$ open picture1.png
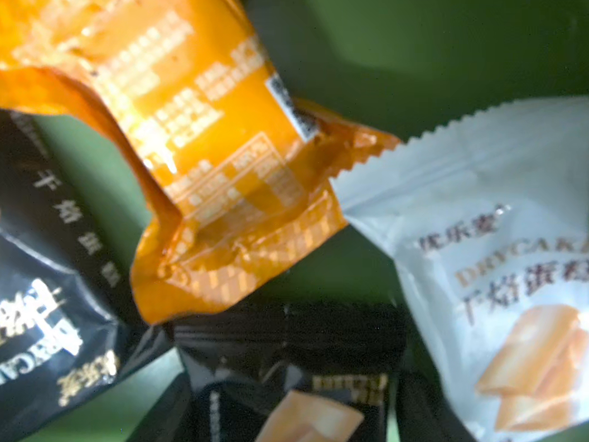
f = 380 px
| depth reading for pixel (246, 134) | 66 mm. |
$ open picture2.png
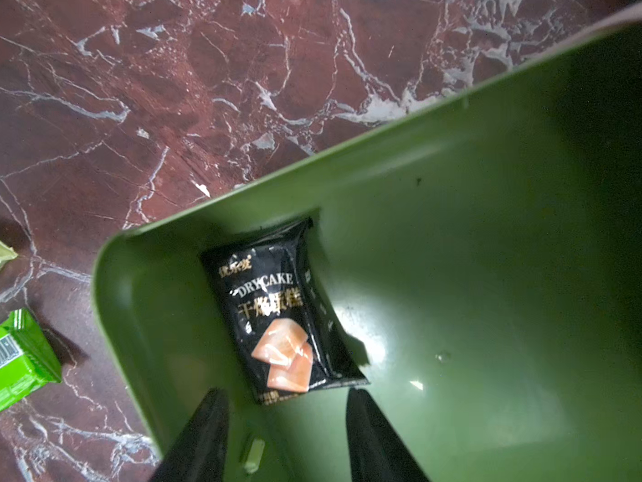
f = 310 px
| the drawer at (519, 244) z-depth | 135 mm. |
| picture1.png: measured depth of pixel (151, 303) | 80 mm. |
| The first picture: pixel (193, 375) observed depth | 81 mm. |
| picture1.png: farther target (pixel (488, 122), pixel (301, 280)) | Pixel (301, 280). |
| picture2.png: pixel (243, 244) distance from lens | 131 mm. |
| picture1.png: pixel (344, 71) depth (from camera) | 86 mm. |
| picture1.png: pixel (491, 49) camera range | 85 mm. |
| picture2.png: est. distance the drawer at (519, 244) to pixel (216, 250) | 127 mm. |
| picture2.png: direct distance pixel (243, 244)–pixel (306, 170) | 46 mm. |
